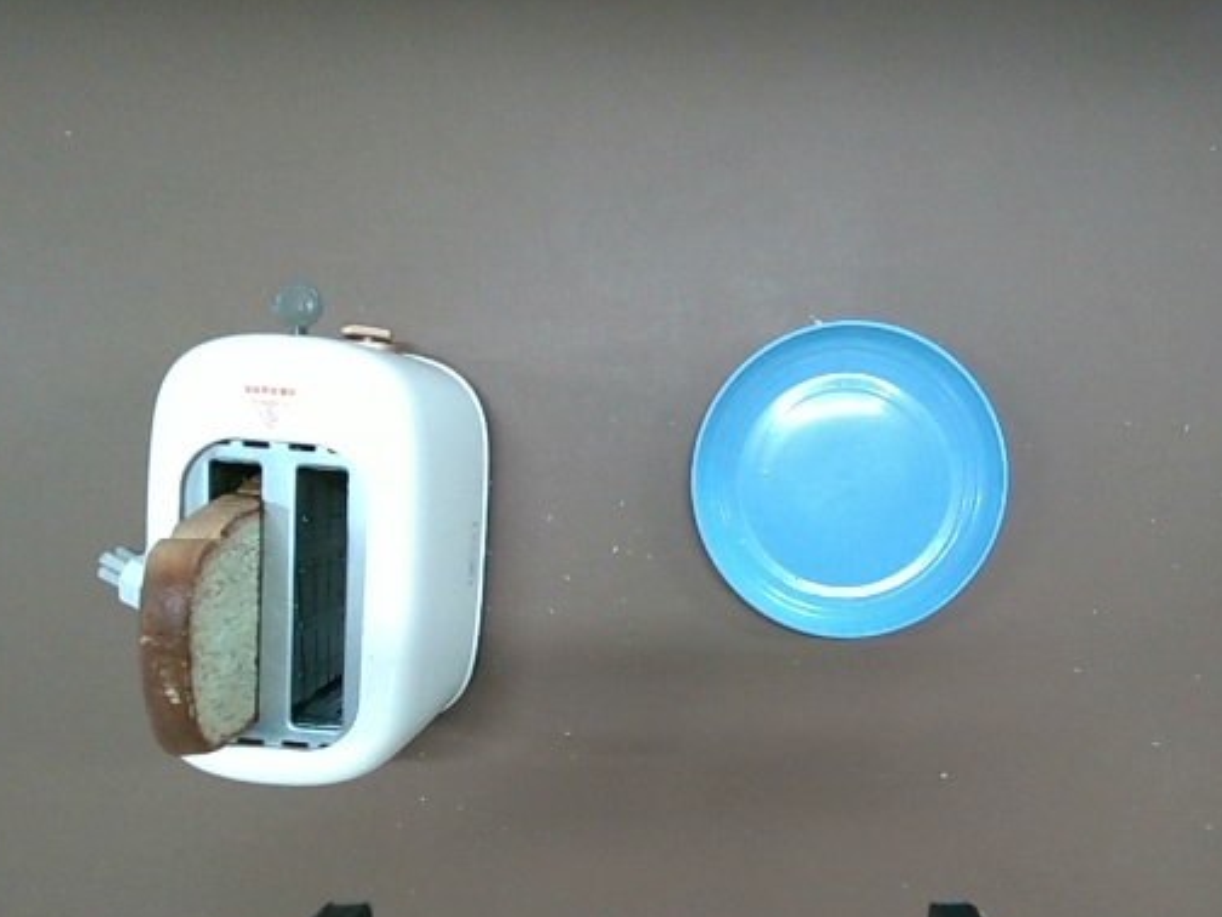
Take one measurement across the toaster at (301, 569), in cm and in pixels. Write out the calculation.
Physical size ~ 26.9 cm
Endpoints: (230, 777), (385, 330)
Size in pixels = sqrt((385 - 230)**2 + (777 - 330)**2) = 473 px
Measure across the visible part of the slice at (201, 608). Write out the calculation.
Physical size ~ 10.6 cm
Endpoints: (201, 508), (201, 750)
Size in pixels = 750 - 508 = 242 px
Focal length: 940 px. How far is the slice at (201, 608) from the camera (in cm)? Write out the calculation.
Depth = focal length * physical size / size in pixels = 940 * 10.6 / 242 = 41.2 cm
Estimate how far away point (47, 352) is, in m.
0.59
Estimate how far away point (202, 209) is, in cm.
58.0
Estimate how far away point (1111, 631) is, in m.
0.63
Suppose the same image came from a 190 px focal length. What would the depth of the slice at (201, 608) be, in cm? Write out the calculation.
Depth = focal length * physical size / size in pixels = 190 * 10.6 / 242 = 8.3 cm
